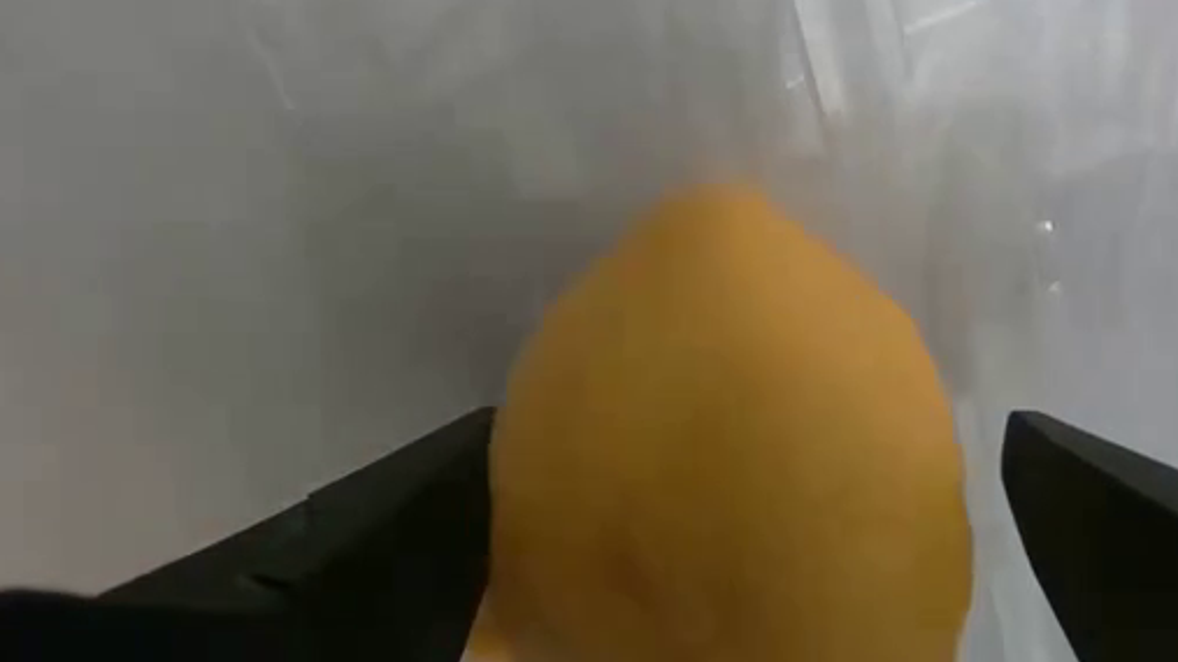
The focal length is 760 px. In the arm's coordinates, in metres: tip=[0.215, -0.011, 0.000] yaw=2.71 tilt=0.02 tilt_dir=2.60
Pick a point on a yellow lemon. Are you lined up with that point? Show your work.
Yellow lemon: pixel (728, 470)
Spot straight below the gripper: (766, 437)
Offset right in the image ≈ -0.007 m
Offset up in the image ≈ 0.011 m (measured parallel to the ground, though from here the point appears below the landing spot)
Image right, in the arm's axes = (cos(yaw), sin(yaw)) = (cos(2.71), sin(2.71)) = (-0.908, 0.418)
Image up, in the arm's axes = (-sin(yaw), cos(yaw)) = (-0.418, -0.908)
Move = offset right · image right + offset up · image up = -0.007 · (-0.908, 0.418) + 0.011 · (-0.418, -0.908) = (0.002, -0.013) m
Target = tip + move = (0.215, -0.011) + (0.002, -0.013) = (0.217, -0.024) m
Length of the move = √(0.002² + (-0.013)²) = 0.013 m
Lined up (within 0.02 m)? 0.013 < 0.02, so yes
